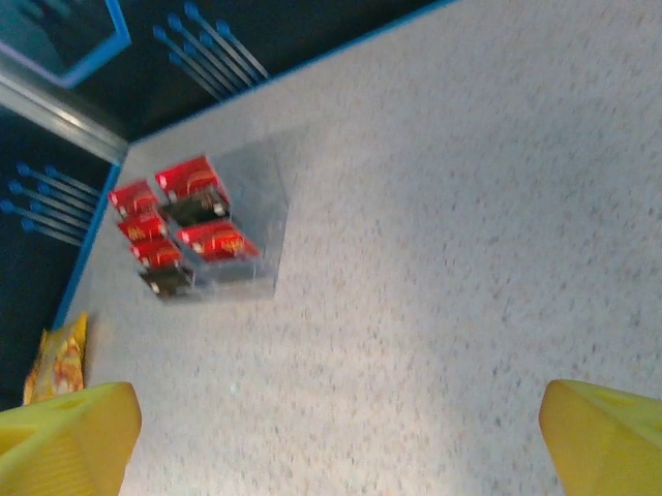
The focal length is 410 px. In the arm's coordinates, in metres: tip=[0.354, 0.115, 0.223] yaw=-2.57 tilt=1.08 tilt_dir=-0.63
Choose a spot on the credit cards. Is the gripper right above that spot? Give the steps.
Credit cards: pixel (143, 226)
Where the gripper would land: (530, 446)
Error right in the picture ~ -0.350 m
Error up in the picture ~ 0.238 m
Picture right, in the arm's axes = (cos(yaw), sin(yaw)) = (cos(-2.57), sin(-2.57)) = (-0.841, -0.541)
Picture up, in the arm's axes = (-sin(yaw), cos(yaw)) = (0.541, -0.841)
Move = error right * picture right + error up * picture up = -0.350 * (-0.841, -0.541) + 0.238 * (0.541, -0.841) = (0.423, -0.011) m
Goal = tip + move = (0.354, 0.115) + (0.423, -0.011) = (0.777, 0.104) m
Length of the move = sqrt(0.423**2 + (-0.011)**2) = 0.423 m
Lined up (within 0.02 m)? 0.423 >= 0.02, so no
